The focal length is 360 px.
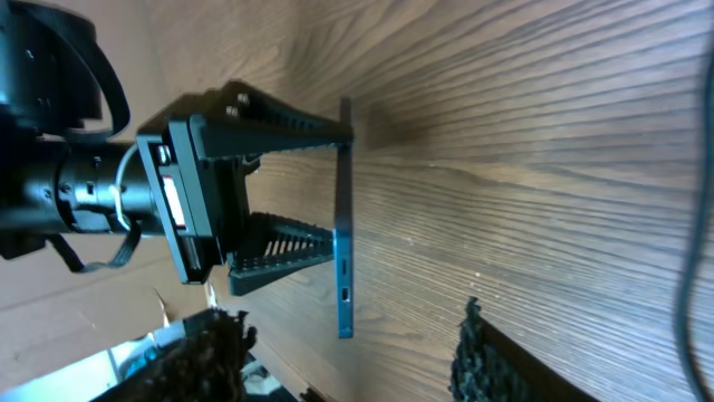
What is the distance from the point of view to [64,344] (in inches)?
26.39

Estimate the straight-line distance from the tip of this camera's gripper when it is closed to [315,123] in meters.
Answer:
0.135

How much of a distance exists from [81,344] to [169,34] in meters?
0.608

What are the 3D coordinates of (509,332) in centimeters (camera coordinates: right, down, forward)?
(11.2, 9.6, 26.1)

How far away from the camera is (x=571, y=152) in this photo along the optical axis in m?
0.201

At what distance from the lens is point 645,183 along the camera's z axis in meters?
0.179

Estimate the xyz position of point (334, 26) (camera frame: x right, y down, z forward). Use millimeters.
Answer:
(-18, -154, 321)

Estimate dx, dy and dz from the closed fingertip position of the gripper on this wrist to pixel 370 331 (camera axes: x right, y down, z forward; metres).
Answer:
(0.019, 0.108, 0.298)

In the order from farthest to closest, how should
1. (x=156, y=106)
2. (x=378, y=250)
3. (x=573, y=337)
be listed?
(x=156, y=106)
(x=378, y=250)
(x=573, y=337)

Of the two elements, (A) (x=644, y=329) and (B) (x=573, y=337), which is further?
(B) (x=573, y=337)

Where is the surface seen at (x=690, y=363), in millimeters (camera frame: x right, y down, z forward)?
(172, 84, 184)

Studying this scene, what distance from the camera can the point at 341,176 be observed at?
182 mm

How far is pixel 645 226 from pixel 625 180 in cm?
2.5

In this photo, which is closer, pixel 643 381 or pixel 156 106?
pixel 643 381

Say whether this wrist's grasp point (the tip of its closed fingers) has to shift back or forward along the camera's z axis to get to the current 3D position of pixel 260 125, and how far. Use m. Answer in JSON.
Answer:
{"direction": "forward", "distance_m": 0.084}

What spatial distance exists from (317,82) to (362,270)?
196mm

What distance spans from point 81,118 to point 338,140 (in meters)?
0.149

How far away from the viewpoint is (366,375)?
0.424 meters

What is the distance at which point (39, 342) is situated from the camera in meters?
0.648

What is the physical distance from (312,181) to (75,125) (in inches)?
9.19

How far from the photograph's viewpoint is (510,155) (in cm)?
22.8

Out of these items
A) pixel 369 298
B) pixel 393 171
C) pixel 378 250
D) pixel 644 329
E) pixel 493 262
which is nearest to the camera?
pixel 644 329

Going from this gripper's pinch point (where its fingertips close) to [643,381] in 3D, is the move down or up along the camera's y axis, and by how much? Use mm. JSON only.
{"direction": "down", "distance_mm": 67}

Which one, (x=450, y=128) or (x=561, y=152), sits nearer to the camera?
(x=561, y=152)

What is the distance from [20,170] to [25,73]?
53 mm

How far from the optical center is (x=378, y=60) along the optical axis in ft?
0.954

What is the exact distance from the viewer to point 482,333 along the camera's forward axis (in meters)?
0.081
